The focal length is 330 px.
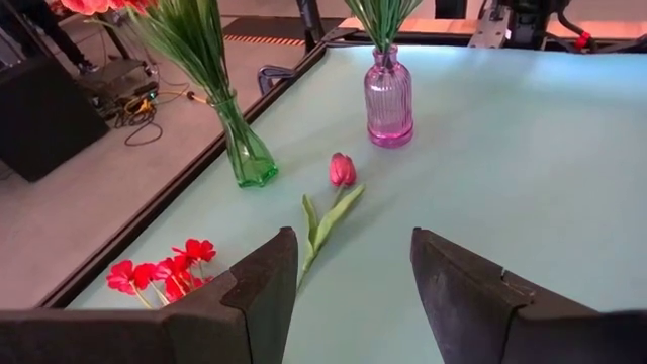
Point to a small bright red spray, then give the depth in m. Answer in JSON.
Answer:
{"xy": [166, 273], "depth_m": 0.334}

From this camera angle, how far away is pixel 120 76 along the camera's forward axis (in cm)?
312.9

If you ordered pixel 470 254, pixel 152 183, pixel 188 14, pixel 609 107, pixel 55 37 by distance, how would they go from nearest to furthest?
pixel 470 254, pixel 188 14, pixel 609 107, pixel 152 183, pixel 55 37

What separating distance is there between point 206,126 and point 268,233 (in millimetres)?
2172

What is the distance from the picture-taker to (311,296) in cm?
33.1

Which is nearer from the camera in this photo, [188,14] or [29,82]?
[188,14]

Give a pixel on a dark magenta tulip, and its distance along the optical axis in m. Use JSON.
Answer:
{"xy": [342, 169], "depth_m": 0.408}

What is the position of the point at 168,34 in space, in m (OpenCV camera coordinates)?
(-0.144, -0.137, 0.296)

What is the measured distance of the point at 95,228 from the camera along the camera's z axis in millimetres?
1852

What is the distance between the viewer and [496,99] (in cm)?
48.7

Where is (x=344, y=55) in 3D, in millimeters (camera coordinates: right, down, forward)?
(37, -270, 678)

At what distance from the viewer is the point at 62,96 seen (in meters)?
2.32

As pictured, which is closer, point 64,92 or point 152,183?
point 152,183

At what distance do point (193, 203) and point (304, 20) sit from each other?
2527 millimetres

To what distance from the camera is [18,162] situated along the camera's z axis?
2.23 m

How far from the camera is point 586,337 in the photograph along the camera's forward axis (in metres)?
0.04

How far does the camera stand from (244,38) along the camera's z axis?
11.208 ft

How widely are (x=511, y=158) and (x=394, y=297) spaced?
0.23 meters

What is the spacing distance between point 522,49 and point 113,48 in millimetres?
4204
